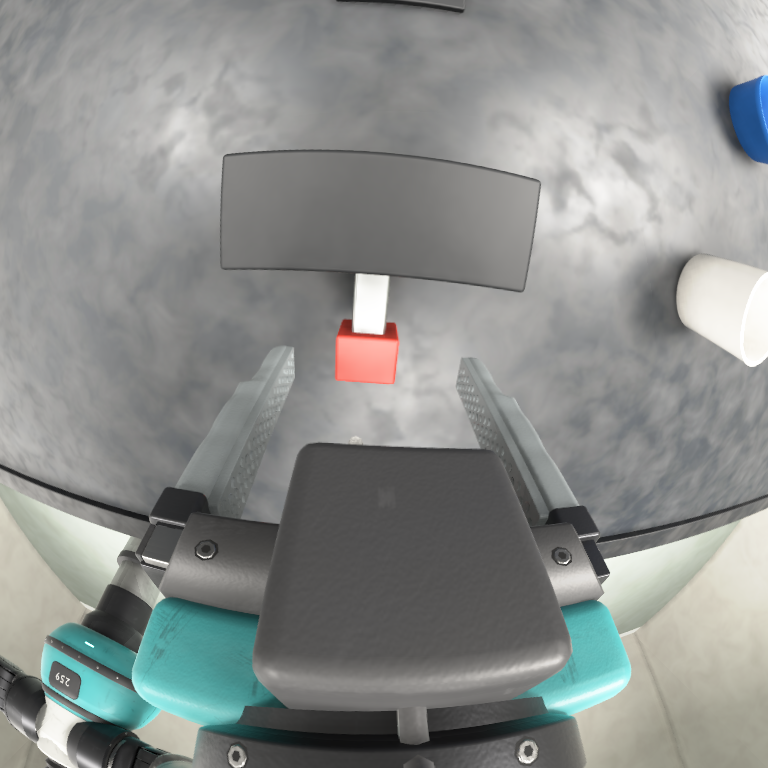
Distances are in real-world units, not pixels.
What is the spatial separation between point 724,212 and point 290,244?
41.9cm

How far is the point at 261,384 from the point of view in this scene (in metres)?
0.126

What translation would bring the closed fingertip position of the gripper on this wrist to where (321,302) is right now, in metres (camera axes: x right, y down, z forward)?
(-0.044, -0.054, 0.089)

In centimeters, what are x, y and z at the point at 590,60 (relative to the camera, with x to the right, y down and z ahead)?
(16.9, -26.4, 15.8)

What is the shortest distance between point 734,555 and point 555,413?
14.256 ft

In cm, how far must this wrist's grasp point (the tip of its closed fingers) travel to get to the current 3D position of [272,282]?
13.4

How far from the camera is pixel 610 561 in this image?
6.466 feet

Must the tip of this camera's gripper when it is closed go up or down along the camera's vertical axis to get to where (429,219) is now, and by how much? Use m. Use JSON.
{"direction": "up", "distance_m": 0.055}

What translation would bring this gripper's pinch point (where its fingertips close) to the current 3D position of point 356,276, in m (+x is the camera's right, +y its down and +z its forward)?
(-0.012, -0.051, 0.018)

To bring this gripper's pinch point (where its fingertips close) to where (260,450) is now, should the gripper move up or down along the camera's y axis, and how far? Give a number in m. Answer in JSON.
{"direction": "down", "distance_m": 0.031}

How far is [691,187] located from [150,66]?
0.494 metres

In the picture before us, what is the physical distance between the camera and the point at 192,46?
0.151m

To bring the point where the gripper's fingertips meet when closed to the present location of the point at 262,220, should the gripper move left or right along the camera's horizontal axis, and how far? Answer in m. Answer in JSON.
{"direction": "left", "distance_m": 0.045}

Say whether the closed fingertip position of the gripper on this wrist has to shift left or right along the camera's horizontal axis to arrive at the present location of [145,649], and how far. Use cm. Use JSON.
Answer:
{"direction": "left", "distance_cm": 3.3}

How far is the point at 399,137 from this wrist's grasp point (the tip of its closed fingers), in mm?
169

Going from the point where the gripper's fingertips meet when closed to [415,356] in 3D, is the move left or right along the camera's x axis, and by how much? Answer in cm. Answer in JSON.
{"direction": "right", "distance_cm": 2.9}

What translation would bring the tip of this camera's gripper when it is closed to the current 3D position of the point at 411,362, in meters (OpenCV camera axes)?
(0.026, -0.009, 0.113)

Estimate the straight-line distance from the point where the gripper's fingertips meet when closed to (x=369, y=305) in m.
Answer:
0.045

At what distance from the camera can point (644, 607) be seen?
8.678ft

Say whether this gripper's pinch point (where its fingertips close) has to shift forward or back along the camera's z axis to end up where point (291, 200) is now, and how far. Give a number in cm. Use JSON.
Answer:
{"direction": "back", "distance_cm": 5.0}
